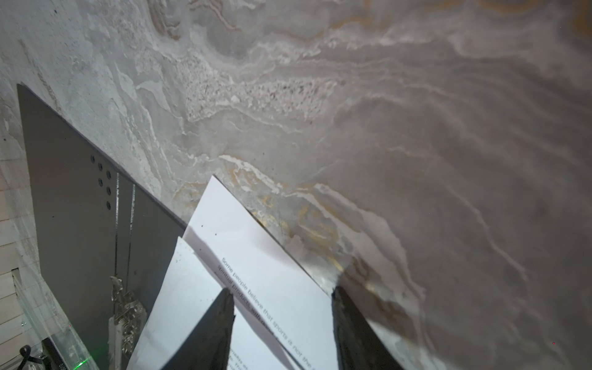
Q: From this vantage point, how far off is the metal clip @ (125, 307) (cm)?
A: The camera is 20.8 cm from the metal clip @ (125, 307).
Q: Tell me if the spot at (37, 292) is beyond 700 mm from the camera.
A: No
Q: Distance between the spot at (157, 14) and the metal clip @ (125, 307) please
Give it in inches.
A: I'd say 9.6 in.
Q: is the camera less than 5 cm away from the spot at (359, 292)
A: No
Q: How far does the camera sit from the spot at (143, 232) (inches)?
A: Depth: 6.6 in.
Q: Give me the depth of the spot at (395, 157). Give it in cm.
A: The depth is 7.6 cm.
